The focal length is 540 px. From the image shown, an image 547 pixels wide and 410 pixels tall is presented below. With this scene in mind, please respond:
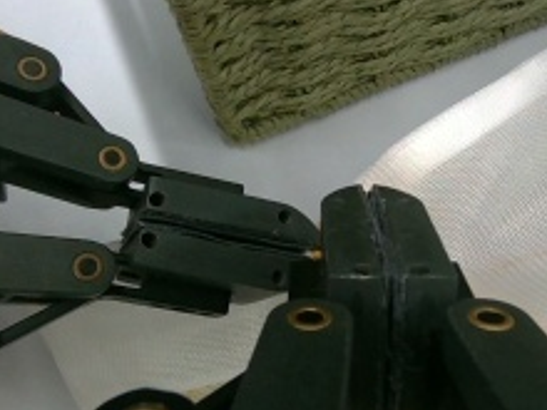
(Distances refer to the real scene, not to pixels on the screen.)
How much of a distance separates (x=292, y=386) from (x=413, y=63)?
0.150m

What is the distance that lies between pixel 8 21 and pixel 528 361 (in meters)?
0.250

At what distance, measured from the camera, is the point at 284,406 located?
0.210ft

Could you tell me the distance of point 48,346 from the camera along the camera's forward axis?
7.08 inches

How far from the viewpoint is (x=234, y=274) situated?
0.296 feet

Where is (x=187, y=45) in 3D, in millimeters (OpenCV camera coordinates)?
(-24, -44, 152)

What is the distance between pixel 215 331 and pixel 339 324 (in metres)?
0.100

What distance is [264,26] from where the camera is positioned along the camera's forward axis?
15.4cm

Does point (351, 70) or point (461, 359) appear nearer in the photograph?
point (461, 359)

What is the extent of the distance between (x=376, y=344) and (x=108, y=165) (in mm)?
52

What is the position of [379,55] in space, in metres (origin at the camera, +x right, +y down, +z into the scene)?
(0.036, -0.051, 0.181)

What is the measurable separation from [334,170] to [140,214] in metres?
0.111

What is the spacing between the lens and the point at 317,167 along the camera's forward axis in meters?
0.191

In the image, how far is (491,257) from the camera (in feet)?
0.514

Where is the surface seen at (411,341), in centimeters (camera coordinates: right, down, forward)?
(2.2, 2.2, 8.5)

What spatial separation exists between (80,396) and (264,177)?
3.57 inches

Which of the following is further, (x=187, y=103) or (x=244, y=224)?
(x=187, y=103)

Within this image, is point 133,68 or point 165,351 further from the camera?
point 133,68

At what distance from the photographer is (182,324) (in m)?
0.175

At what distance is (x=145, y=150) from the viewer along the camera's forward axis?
204 millimetres

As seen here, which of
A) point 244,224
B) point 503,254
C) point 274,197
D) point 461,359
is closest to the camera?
point 461,359

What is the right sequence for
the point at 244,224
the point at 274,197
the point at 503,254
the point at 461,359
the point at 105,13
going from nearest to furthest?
the point at 461,359
the point at 244,224
the point at 503,254
the point at 274,197
the point at 105,13

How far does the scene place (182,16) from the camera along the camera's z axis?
138 mm
